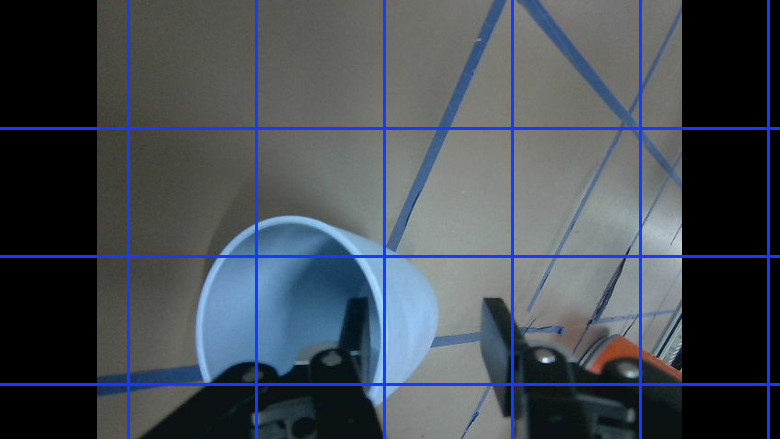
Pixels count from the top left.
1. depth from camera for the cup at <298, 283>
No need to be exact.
That's 20 centimetres.
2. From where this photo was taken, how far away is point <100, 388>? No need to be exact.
The camera is 17 centimetres from point <100, 388>.
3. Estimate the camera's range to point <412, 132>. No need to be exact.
22 centimetres, roughly.
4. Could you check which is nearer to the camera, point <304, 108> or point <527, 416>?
That would be point <527, 416>.
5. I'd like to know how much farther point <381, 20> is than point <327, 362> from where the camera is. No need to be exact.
The gap is 8 centimetres.
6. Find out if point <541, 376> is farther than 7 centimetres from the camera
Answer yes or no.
yes
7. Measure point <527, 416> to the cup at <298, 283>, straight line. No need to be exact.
Just about 14 centimetres.
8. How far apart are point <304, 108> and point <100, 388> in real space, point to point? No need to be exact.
About 14 centimetres.
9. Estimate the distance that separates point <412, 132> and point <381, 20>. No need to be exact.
6 centimetres or so.
